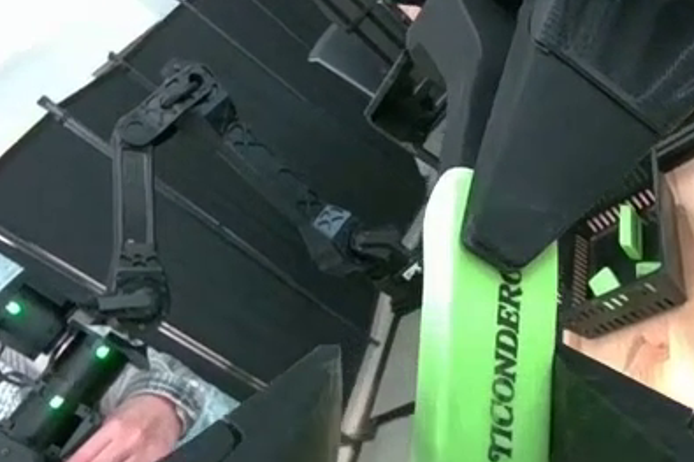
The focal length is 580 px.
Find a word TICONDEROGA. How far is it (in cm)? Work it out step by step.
Location: (505, 355)
Edges: (500, 461), (510, 273)
Apparent size = √((510 − 500)² + (461 − 273)²) = 188 px
Real size ≈ 3.0 cm
Distance = focal length × real size / apparent size = 580 × 3.0 / 188 = 9.3 cm
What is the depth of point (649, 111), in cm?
9.6
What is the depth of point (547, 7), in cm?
9.3
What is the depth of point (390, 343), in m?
2.816
